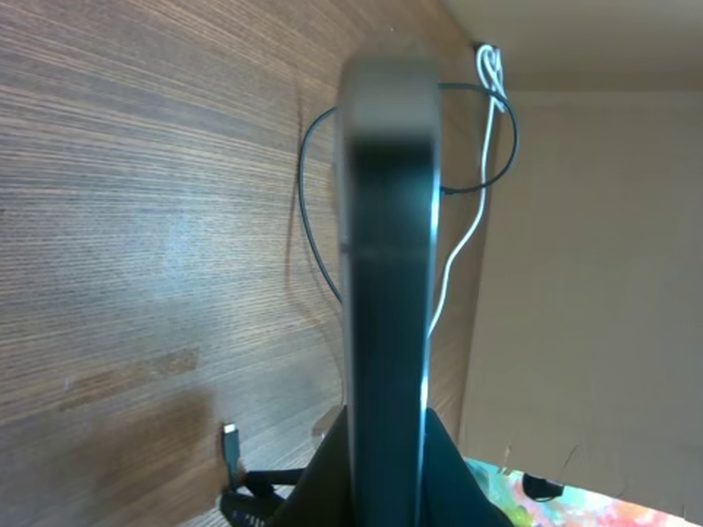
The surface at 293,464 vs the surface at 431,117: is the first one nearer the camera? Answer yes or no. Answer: no
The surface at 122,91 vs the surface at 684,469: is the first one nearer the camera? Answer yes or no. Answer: yes
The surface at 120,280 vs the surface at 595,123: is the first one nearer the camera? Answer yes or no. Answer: yes
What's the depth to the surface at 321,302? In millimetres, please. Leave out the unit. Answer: 458
